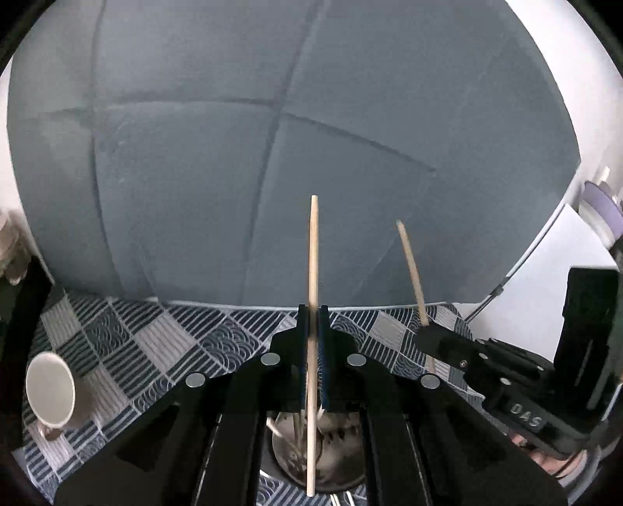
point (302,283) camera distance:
38 cm.
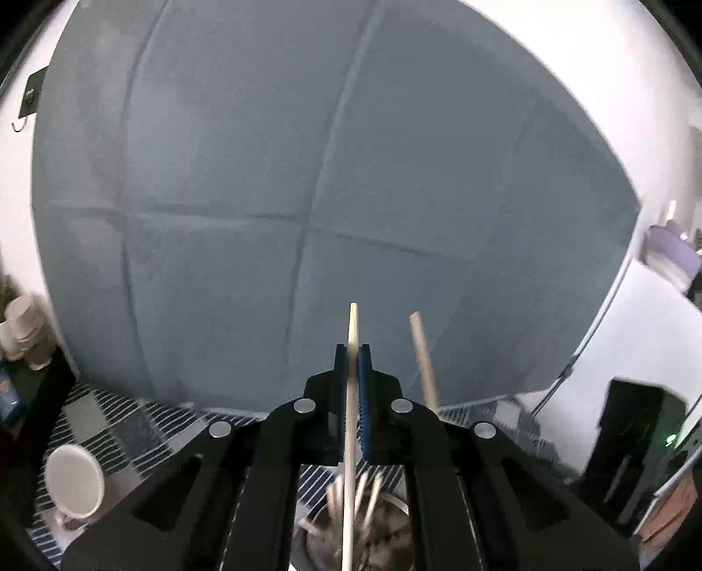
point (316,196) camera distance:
23 cm.
